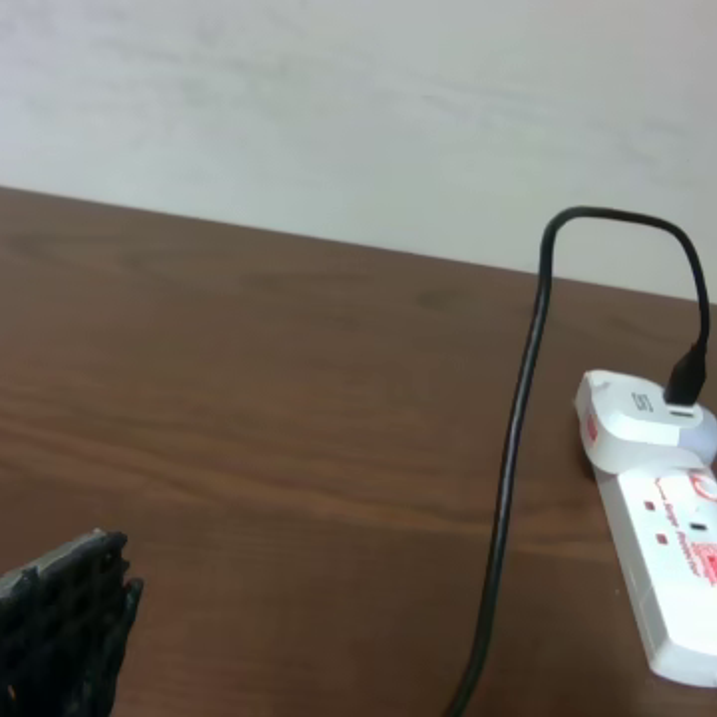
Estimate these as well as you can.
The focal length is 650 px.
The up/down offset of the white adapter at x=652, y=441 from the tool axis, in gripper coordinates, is 11.2 cm down.
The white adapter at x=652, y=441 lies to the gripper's right.
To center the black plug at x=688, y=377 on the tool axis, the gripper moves 13.7 cm right and 8.5 cm down.
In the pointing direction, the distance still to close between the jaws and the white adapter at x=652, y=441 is 22.1 cm.
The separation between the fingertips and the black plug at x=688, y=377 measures 29.2 cm.
